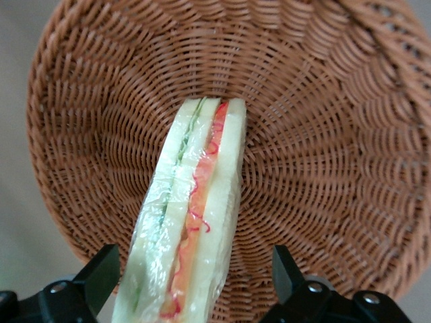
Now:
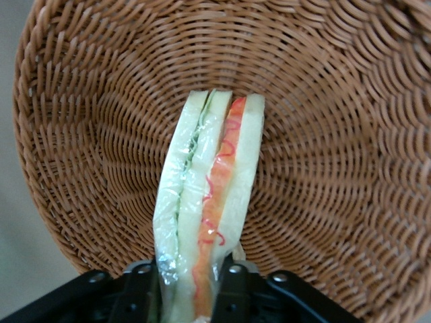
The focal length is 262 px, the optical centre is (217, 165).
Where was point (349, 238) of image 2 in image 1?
[338, 231]
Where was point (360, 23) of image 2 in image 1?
[334, 39]
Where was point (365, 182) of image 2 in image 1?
[349, 179]
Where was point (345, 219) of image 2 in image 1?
[332, 213]
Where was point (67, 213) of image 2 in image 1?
[78, 217]
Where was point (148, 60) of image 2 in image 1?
[147, 75]
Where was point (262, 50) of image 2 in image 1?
[250, 63]
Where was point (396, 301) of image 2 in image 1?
[377, 285]
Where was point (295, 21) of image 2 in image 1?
[279, 36]
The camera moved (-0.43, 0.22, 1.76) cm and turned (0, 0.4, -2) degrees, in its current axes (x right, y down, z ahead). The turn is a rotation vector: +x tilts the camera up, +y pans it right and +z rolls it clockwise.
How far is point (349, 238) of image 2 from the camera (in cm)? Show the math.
Same point in image 1: (338, 231)
Lens distortion: small
Without the rotation = (338, 231) rotated by (0, -0.4, 2) degrees = (333, 235)
Disparity in x = 333 - 349 = -16 px
Pixels from centre = 333 - 217 = 116 px
Depth = (focal length × move right - pixels from centre × move ahead) / disparity = (262 × (-0.43) - 116 × 1.76) / (-16) = (-112.66 - 204.16) / (-16) = -316.82 / (-16) = 19.8 cm
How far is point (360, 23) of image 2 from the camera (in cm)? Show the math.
Same point in image 1: (334, 39)
Lens distortion: small
Without the rotation = (334, 39) rotated by (0, -0.4, 2) degrees = (336, 44)
Disparity in x = 336 - 360 = -24 px
Pixels from centre = 336 - 217 = 119 px
Depth = (focal length × move right - pixels from centre × move ahead) / disparity = (262 × (-0.43) - 119 × 1.76) / (-24) = (-112.66 - 209.44) / (-24) = -322.1 / (-24) = 13.4 cm
